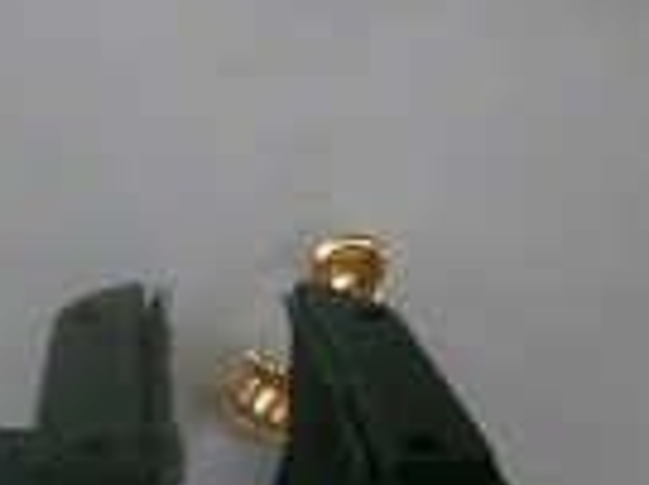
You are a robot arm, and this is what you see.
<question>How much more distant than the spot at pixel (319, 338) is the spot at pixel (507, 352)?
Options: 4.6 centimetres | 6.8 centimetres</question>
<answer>4.6 centimetres</answer>
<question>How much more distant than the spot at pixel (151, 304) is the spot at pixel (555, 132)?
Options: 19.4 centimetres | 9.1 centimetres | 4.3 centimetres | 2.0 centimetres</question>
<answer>2.0 centimetres</answer>
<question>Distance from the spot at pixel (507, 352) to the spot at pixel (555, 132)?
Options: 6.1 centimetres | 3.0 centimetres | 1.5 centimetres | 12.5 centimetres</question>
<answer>3.0 centimetres</answer>
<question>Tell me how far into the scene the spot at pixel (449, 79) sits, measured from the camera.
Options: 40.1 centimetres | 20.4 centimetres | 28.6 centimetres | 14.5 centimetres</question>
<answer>14.5 centimetres</answer>
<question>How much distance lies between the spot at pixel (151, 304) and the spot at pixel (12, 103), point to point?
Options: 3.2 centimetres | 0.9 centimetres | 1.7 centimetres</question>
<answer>3.2 centimetres</answer>
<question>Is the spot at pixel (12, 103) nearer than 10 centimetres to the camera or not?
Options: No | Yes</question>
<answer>No</answer>
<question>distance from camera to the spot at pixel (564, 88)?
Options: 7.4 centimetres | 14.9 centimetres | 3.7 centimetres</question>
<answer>14.9 centimetres</answer>
